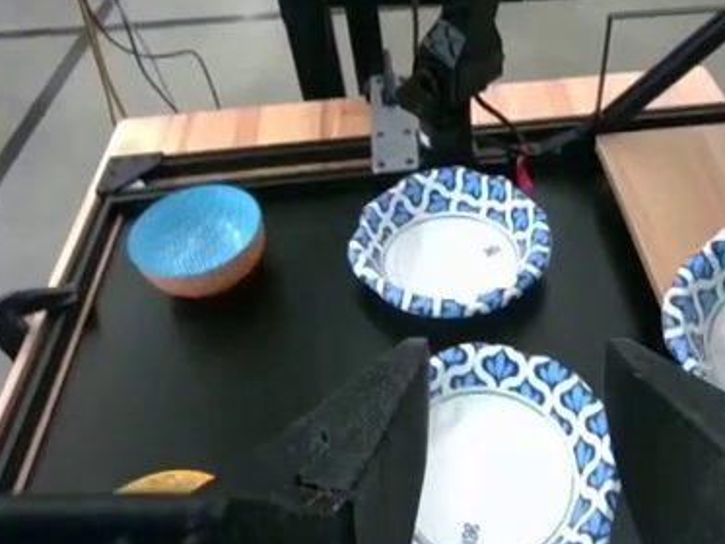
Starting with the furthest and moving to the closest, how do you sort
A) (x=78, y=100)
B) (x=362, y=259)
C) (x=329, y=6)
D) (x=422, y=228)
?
1. (x=78, y=100)
2. (x=329, y=6)
3. (x=422, y=228)
4. (x=362, y=259)

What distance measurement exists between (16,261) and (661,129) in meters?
1.891

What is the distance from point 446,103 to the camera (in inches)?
23.94

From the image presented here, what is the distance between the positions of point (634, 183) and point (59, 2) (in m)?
3.312

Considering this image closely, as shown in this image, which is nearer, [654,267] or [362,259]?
[654,267]

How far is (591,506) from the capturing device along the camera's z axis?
39.8 centimetres

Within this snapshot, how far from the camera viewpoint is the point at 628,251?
22.57 inches

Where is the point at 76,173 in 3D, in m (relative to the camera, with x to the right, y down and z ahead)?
(-0.935, -0.329, 2.246)

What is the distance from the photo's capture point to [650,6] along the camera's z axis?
2.446m

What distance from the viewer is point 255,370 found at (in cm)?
55.6

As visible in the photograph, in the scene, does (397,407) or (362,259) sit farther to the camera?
(362,259)

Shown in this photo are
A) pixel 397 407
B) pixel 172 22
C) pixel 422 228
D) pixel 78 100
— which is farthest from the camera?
pixel 172 22

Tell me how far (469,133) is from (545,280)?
18.9 centimetres

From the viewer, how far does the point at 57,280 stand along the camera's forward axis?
639mm

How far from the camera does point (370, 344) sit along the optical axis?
55.2 cm

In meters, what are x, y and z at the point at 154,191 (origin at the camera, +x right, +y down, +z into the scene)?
(-0.218, -0.087, 0.713)

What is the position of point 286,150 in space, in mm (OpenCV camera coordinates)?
(-82, -137, 727)

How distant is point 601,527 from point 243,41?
268.8 cm

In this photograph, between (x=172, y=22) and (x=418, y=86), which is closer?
(x=418, y=86)

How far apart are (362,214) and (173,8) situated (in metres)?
2.752

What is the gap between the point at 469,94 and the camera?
0.598 m

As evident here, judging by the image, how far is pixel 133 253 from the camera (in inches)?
23.00

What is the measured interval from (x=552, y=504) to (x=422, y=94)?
39.8cm
